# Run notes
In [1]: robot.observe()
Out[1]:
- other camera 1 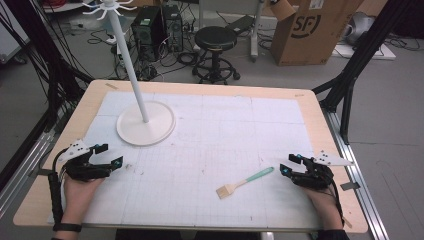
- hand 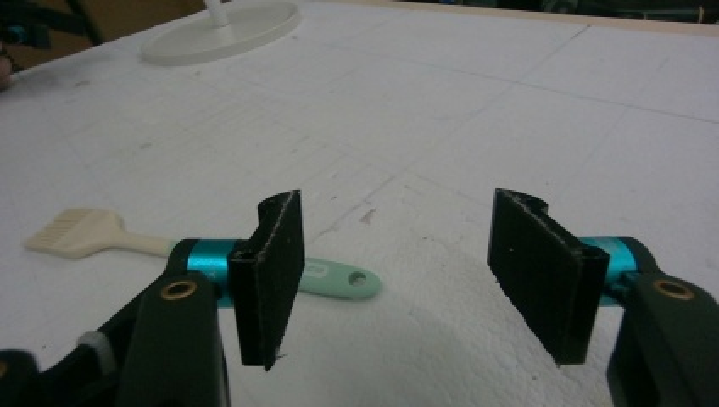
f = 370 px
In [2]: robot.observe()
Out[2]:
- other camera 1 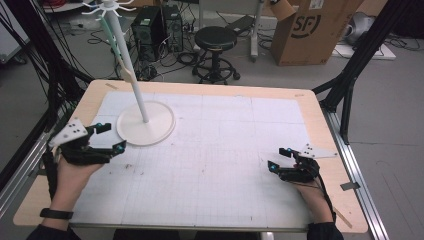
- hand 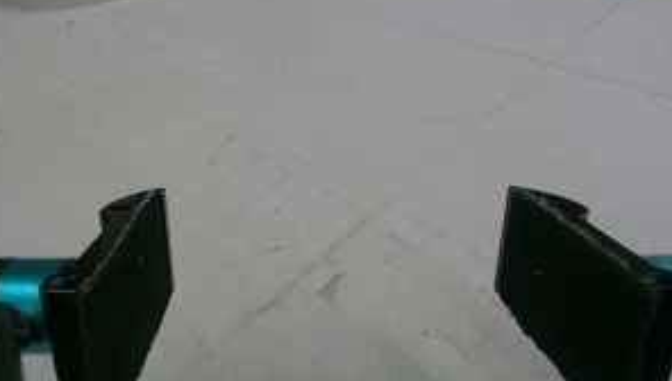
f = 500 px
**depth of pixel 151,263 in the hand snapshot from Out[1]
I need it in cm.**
Pixel 151,263 in the hand snapshot from Out[1] sits about 18.0 cm away.

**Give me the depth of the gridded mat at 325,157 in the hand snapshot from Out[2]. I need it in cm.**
Its depth is about 20.2 cm.

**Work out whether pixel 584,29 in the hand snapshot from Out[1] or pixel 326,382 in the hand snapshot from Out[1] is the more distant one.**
Probably pixel 584,29 in the hand snapshot from Out[1].

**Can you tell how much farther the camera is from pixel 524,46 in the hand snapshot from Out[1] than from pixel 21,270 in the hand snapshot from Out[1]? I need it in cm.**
The gap is 11.5 cm.

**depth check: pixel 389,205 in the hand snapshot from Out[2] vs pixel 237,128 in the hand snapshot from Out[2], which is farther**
Pixel 237,128 in the hand snapshot from Out[2] is farther.

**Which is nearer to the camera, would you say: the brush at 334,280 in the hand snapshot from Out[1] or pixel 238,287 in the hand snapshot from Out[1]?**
Pixel 238,287 in the hand snapshot from Out[1] is closer to the camera.

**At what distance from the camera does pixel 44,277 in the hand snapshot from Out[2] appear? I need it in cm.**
7.0 cm, roughly.

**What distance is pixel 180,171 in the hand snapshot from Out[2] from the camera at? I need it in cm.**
I'd say 20.1 cm.

